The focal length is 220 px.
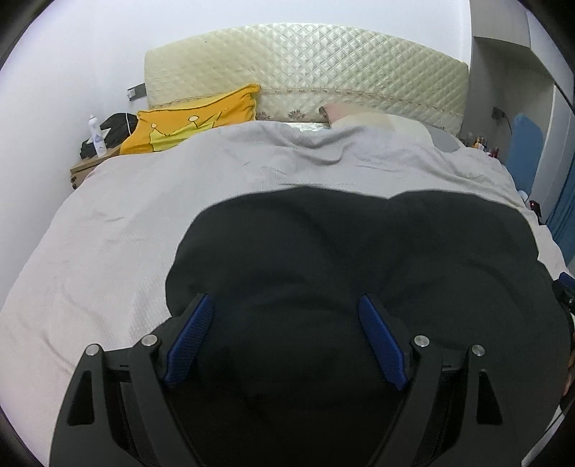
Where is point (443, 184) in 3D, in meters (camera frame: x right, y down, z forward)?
(0.423, -0.141, 0.471)

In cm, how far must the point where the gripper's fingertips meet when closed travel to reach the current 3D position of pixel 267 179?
34.2

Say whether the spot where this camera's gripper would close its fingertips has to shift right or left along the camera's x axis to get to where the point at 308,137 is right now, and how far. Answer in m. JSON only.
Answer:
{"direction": "right", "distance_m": 0.059}

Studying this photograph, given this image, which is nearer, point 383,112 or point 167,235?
point 167,235

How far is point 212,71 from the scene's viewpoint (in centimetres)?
76.0

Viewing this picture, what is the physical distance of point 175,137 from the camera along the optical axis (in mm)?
674

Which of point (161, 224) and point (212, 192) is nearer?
point (161, 224)

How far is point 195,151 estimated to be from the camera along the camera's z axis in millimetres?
481

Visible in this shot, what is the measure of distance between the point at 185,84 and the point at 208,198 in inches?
32.71

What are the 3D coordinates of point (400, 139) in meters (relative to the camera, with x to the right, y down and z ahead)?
(0.345, -0.293, 0.554)

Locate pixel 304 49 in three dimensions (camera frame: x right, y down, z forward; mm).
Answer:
(85, -827, 711)

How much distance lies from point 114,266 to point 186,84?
3.058ft

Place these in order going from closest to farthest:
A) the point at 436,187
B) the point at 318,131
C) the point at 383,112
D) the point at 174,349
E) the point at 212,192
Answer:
1. the point at 174,349
2. the point at 212,192
3. the point at 436,187
4. the point at 318,131
5. the point at 383,112

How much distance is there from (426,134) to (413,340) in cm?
87.8

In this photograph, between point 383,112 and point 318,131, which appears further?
point 383,112

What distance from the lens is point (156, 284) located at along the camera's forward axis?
0.270m

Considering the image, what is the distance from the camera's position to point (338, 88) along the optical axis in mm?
819

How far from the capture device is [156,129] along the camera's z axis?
0.707 meters

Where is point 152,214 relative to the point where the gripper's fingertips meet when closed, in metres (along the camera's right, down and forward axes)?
(-0.257, -0.078, 0.243)

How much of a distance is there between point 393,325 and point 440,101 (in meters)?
1.266

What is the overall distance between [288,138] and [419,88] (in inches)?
33.28

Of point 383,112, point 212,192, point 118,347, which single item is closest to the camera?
point 118,347

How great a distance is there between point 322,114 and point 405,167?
1.741 feet

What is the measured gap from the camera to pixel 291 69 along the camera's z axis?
775mm

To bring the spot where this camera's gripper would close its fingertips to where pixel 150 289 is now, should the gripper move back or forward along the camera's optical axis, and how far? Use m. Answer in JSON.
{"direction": "forward", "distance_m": 0.133}

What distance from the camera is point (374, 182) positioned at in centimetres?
48.3

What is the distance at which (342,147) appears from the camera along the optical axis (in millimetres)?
543
